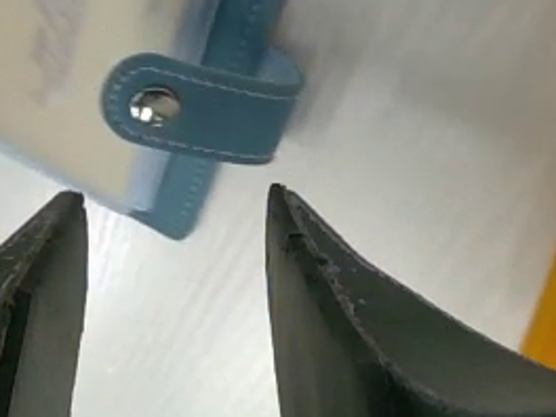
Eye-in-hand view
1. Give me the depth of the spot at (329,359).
Roughly 8.8 cm from the viewpoint.
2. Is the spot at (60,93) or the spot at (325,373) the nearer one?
The spot at (325,373), I think.
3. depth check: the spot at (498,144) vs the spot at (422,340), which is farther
The spot at (498,144) is farther.
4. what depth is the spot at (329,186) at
19.2 cm from the camera.
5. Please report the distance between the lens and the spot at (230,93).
I'd estimate 16.8 cm.
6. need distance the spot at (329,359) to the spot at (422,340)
About 0.9 cm.
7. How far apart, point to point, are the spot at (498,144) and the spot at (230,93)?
approx 5.4 cm
